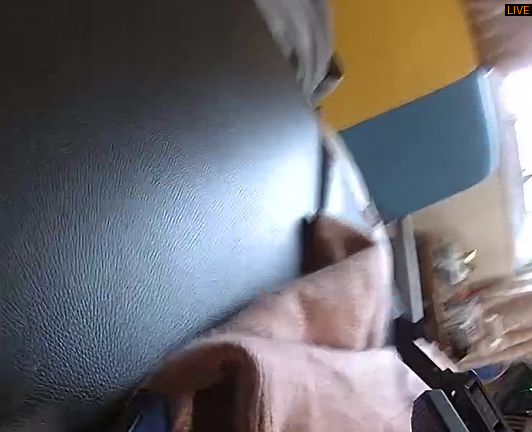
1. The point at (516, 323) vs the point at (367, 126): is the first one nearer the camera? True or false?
False
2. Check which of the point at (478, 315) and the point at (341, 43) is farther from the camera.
The point at (478, 315)
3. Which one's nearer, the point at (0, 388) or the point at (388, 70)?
The point at (0, 388)
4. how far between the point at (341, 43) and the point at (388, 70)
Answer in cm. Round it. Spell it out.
Thirteen centimetres
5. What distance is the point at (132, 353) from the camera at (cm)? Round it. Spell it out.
Fourteen centimetres
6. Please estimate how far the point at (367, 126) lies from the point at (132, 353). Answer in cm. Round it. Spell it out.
Ninety-seven centimetres
